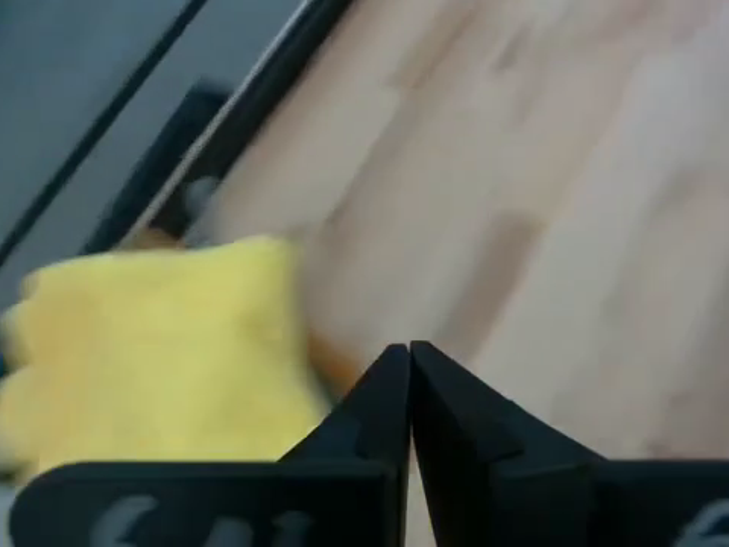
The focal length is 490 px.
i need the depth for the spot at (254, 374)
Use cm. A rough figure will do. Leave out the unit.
20
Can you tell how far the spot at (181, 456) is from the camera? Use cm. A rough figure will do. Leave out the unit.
19
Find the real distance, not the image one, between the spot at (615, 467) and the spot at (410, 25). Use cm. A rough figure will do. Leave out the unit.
41
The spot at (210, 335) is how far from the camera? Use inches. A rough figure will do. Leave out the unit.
8
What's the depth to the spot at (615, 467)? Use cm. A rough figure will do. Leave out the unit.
3
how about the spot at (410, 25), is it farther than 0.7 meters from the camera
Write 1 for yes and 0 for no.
0
